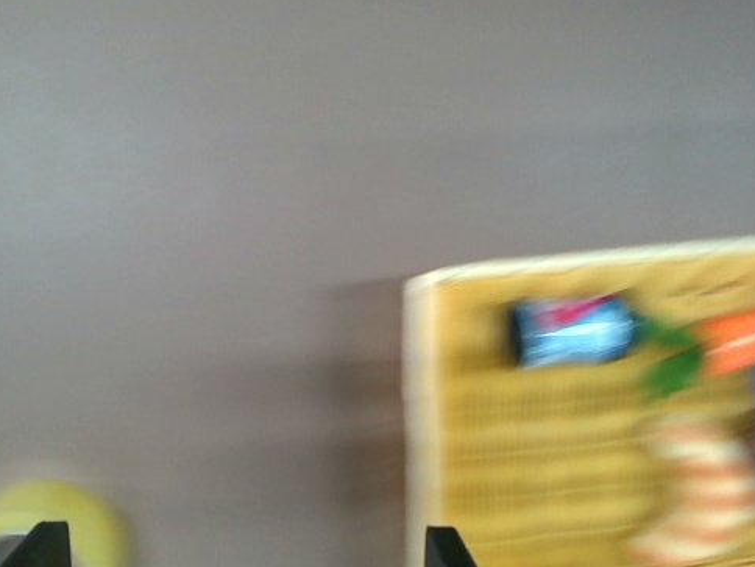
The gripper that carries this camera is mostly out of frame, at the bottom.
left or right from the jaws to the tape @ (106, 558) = Left
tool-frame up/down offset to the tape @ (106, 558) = 13.6 cm down
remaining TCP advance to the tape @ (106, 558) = 24.2 cm
